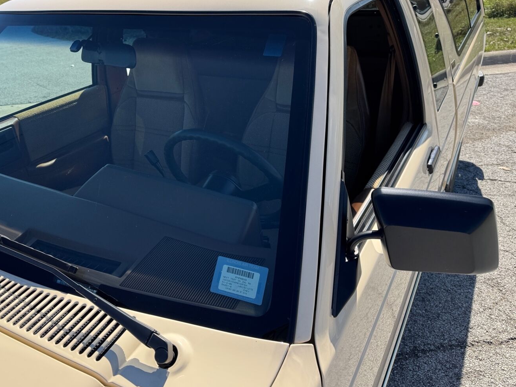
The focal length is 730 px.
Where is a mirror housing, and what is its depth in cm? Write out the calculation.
Position in the image: (434, 231)
Edges: (376, 219), (497, 243)
Size in pixels = √((497 - 376)² + (243 - 219)²) = 123 px
True size ≈ 21.2 cm
Depth = focal length × true size / size in pixels = 730 × 21.2 / 123 = 125.8 cm
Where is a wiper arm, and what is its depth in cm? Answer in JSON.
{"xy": [105, 305], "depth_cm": 124.7}
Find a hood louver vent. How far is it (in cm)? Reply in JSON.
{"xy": [25, 306], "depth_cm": 132.3}
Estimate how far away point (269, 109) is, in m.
1.447
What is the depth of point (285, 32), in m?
1.412
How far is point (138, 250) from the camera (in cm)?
137.6
